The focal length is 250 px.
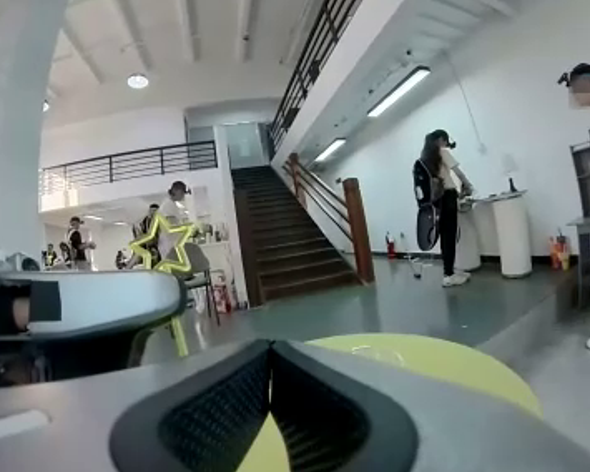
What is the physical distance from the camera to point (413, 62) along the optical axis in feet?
8.049

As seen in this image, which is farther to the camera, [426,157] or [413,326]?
[426,157]

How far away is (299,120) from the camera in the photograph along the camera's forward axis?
12.687 ft

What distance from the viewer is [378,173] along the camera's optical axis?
4.150 m

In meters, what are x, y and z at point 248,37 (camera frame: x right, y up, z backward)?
(-1.101, 4.951, -5.120)

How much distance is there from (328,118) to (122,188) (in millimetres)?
5322

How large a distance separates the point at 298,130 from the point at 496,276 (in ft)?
11.496

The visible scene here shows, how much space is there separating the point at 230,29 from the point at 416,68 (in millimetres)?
5338

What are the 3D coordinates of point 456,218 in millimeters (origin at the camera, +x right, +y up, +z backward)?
(1514, 147, -2150)

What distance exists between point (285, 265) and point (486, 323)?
7.189ft

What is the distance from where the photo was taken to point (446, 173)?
2.155 metres

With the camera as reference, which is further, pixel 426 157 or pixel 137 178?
pixel 137 178

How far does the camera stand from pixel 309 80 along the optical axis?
141.00 inches

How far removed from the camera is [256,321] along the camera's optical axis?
208.4 centimetres

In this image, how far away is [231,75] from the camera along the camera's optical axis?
6.298 meters

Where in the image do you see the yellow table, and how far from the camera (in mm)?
(442, 369), 425 mm

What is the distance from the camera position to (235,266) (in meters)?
2.501
